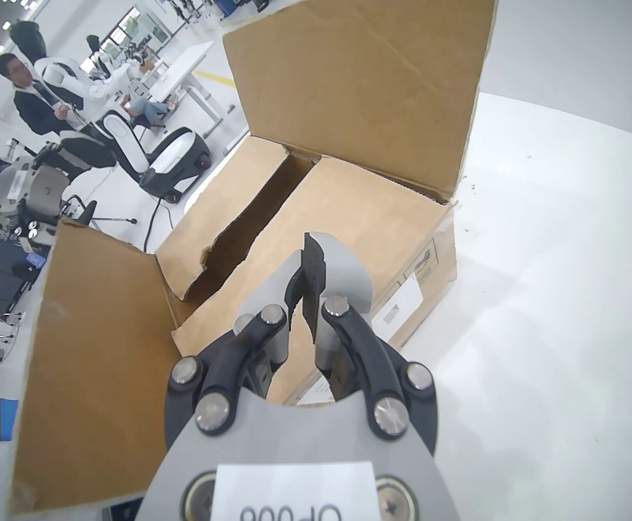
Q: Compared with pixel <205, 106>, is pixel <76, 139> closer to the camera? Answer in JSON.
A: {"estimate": true}
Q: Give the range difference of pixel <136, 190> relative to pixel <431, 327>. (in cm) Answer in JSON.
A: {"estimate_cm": 266.7}
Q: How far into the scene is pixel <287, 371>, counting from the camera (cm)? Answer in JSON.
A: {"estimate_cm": 15.9}
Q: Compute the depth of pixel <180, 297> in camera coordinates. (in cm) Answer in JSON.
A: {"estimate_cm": 28.8}
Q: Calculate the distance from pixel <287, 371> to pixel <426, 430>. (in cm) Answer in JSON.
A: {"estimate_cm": 11.6}
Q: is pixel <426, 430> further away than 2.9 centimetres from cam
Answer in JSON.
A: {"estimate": true}
